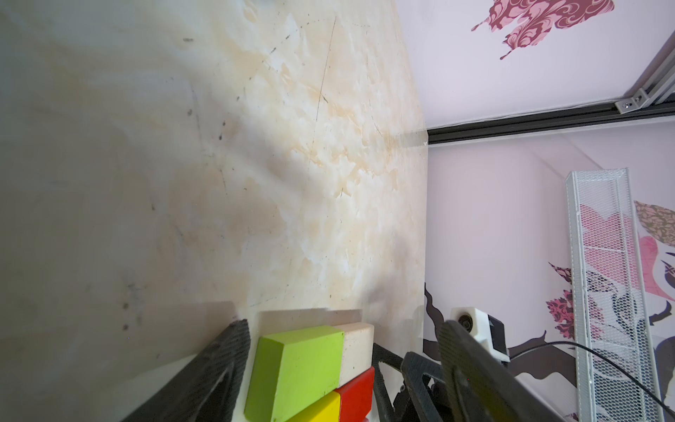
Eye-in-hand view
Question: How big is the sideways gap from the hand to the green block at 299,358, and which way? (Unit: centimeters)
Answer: left 2 centimeters

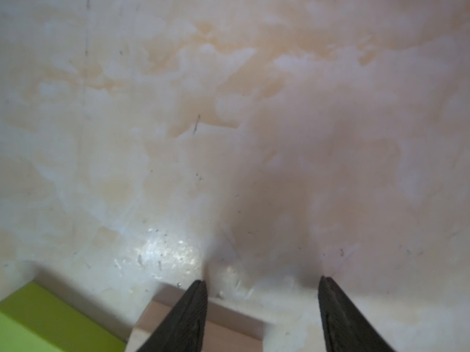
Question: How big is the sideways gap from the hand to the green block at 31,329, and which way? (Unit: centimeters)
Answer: left 10 centimeters

